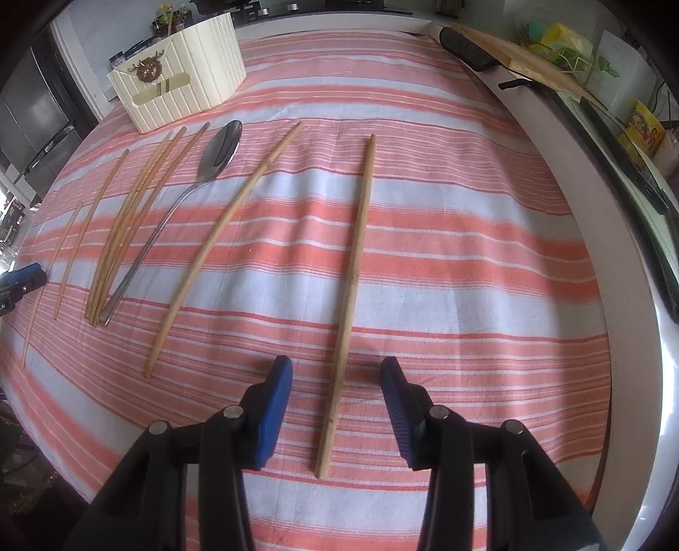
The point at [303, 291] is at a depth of 14.0 cm.
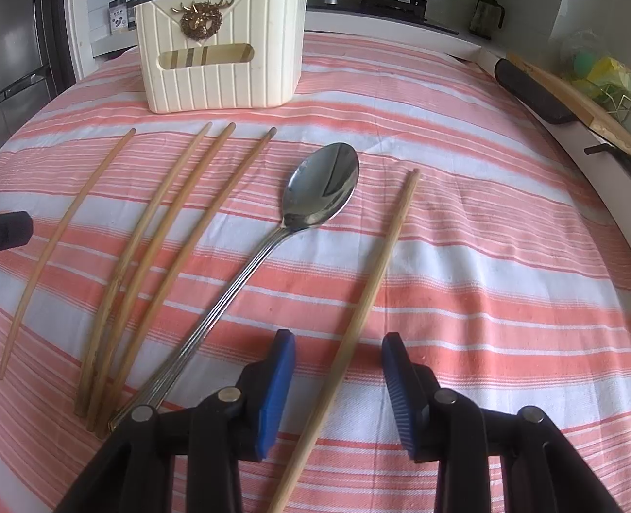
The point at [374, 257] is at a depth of 15.7 cm.
